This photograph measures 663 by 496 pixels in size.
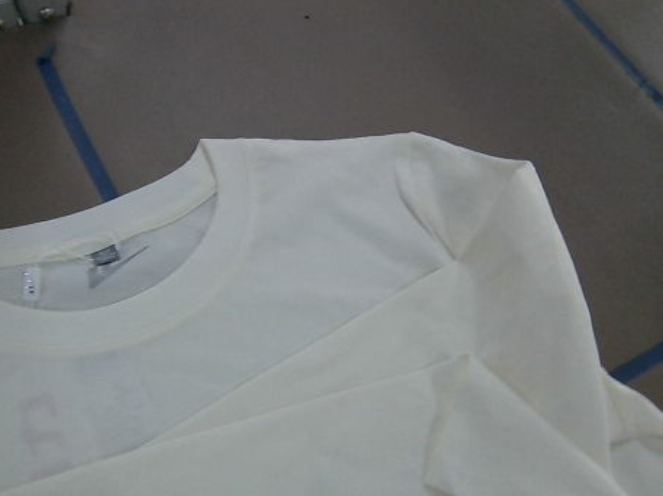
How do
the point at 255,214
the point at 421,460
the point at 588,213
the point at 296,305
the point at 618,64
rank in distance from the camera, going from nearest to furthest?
the point at 421,460, the point at 296,305, the point at 255,214, the point at 588,213, the point at 618,64

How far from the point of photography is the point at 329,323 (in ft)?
1.233

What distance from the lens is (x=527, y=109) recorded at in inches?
19.28

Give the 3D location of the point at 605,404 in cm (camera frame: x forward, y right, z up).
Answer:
(37.4, 15.3, -8.7)

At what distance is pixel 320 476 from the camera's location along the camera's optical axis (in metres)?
0.328

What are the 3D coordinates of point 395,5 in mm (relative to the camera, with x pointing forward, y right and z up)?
(523, 49, 184)

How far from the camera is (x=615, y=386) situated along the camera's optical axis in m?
0.379

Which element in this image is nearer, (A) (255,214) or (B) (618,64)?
(A) (255,214)

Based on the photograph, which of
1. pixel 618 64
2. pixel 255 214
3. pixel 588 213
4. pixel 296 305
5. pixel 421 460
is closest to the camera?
pixel 421 460

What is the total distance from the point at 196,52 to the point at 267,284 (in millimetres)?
182

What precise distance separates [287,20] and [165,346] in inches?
10.38

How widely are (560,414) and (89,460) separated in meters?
0.245

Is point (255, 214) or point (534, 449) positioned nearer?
point (534, 449)

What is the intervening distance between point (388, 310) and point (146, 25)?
0.260 metres

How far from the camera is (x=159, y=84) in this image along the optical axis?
0.445 m

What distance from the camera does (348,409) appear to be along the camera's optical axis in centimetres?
35.0

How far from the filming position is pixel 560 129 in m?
0.485

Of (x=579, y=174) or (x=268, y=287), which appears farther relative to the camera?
(x=579, y=174)

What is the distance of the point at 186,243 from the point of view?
0.387 m

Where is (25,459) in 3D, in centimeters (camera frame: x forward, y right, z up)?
(31.2, -14.6, -10.1)

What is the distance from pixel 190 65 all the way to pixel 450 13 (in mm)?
207

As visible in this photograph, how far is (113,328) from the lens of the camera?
0.353 meters

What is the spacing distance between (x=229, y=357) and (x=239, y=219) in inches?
3.48
